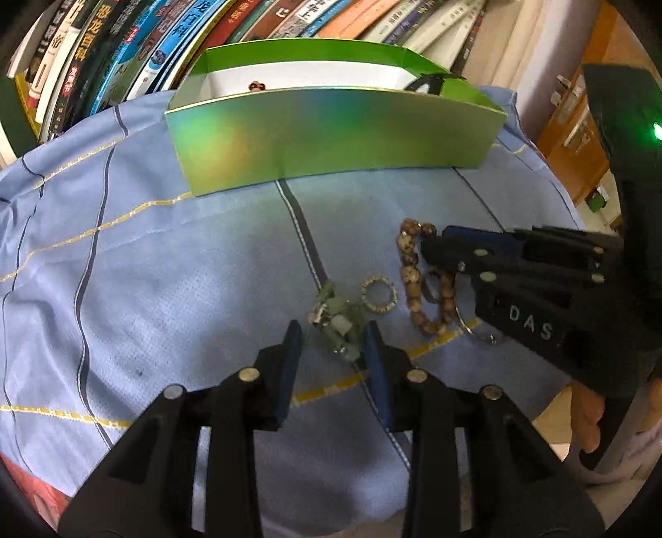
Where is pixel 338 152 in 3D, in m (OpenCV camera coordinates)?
(0.005, -0.081, 0.173)

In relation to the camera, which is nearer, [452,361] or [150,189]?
[452,361]

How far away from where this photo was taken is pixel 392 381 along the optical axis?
7.4cm

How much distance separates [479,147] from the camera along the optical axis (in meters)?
0.200

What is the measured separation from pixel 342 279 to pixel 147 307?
0.394ft

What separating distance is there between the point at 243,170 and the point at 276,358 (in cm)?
13.1

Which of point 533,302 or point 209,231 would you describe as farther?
point 209,231

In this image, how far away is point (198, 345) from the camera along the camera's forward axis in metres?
0.118

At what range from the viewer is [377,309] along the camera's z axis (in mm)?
140

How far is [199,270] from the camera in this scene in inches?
5.46

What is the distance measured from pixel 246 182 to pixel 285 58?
213 mm

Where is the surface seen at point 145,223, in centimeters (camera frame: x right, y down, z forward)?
(-13.9, -3.0, 15.2)

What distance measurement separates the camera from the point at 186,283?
0.133m

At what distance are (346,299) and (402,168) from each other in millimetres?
134

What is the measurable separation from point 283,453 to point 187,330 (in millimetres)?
82

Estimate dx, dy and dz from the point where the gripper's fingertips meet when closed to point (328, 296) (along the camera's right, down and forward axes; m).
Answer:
(-0.001, -0.017, 0.007)

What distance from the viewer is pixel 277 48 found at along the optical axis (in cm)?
22.4

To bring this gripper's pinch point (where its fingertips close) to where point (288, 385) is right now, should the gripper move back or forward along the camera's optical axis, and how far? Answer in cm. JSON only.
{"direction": "back", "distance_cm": 4.9}

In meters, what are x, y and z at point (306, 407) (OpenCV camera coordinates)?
(-0.012, 0.071, 0.111)

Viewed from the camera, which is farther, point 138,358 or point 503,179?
point 503,179

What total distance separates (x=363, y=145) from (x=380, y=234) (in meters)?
0.069

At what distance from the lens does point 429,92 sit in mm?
190

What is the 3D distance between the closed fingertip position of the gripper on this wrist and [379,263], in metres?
0.053

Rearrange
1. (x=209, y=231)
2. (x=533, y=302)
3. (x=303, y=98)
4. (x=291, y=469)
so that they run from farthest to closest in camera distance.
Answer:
(x=209, y=231), (x=303, y=98), (x=291, y=469), (x=533, y=302)

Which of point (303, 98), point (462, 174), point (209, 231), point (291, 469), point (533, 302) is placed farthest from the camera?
point (462, 174)

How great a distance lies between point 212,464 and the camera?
4.0 centimetres

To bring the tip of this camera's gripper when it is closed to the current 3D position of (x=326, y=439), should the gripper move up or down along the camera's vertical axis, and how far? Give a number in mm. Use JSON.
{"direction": "down", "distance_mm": 51}
